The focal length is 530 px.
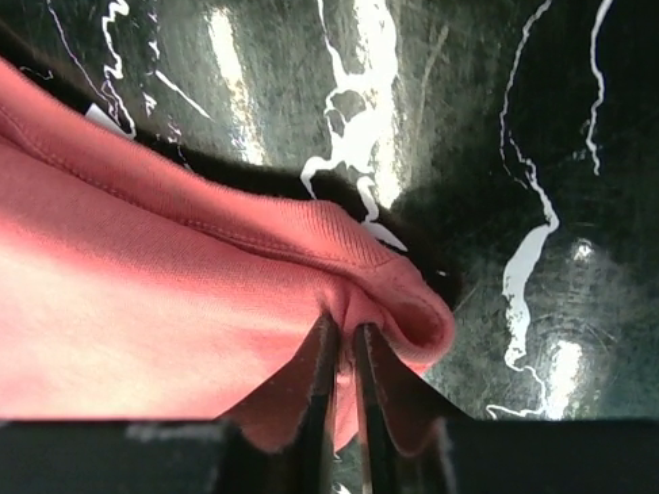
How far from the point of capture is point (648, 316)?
117 mm

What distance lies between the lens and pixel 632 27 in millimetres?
88

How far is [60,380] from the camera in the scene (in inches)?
8.19

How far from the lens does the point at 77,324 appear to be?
0.574 feet

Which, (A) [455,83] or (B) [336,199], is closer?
(A) [455,83]

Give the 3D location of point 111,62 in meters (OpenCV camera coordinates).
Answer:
(-0.058, -0.049, 0.143)

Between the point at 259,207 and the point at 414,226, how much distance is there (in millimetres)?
41

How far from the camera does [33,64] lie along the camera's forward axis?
15.6cm

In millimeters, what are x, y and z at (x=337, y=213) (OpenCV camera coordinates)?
(2, -9, 136)

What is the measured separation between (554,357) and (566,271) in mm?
29

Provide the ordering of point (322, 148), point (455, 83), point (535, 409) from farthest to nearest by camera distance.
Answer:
point (535, 409), point (322, 148), point (455, 83)

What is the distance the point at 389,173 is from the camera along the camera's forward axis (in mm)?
126

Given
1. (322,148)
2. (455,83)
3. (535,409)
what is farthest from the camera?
(535,409)

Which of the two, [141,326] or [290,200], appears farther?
[141,326]

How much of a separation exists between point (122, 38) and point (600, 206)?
4.76 inches

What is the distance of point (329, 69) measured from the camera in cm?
11.7

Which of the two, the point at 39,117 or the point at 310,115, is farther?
the point at 39,117

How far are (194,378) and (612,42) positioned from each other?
153 mm

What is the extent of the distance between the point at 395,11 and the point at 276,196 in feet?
0.195

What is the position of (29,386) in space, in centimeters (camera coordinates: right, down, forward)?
(-12.2, 5.7, 21.8)

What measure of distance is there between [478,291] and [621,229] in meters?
0.038

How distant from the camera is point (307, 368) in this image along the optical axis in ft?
0.340

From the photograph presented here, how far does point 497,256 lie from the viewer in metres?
0.126
